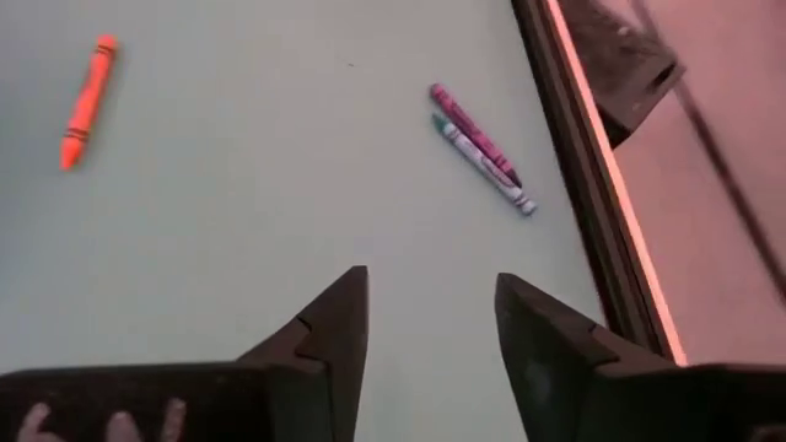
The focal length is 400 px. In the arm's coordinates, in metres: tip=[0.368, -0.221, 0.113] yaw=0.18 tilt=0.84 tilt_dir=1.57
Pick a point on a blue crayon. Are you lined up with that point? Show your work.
Blue crayon: pixel (479, 158)
Going straight down, the gripper lands at: (377, 350)
Error right in the image ≈ 0.061 m
Error up in the image ≈ 0.118 m
Image right, in the arm's axes = (cos(yaw), sin(yaw)) = (cos(0.18), sin(0.18)) = (0.984, 0.179)
Image up, in the arm's axes = (-sin(yaw), cos(yaw)) = (-0.179, 0.984)
Move = error right * image right + error up * image up = 0.061 * (0.984, 0.179) + 0.118 * (-0.179, 0.984) = (0.039, 0.127) m
New position = tip + move = (0.368, -0.221) + (0.039, 0.127) = (0.407, -0.094) m
Distance to move = sqrt(0.039^2 + 0.127^2) = 0.133 m
Lined up (within 0.02 m)? 0.133 >= 0.02, so no
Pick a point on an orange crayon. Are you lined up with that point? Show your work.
Orange crayon: pixel (84, 104)
Going straight down, the gripper lands at: (377, 350)
Error right in the image ≈ -0.173 m
Error up in the image ≈ 0.127 m
Image right, in the arm's axes = (cos(yaw), sin(yaw)) = (cos(0.18), sin(0.18)) = (0.984, 0.179)
Image up, in the arm's axes = (-sin(yaw), cos(yaw)) = (-0.179, 0.984)
Move = error right * image right + error up * image up = -0.173 * (0.984, 0.179) + 0.127 * (-0.179, 0.984) = (-0.193, 0.094) m
New position = tip + move = (0.368, -0.221) + (-0.193, 0.094) = (0.175, -0.127) m
Distance to move = sqrt((-0.193)^2 + 0.094^2) = 0.215 m
Lined up (within 0.02 m)? 0.215 >= 0.02, so no
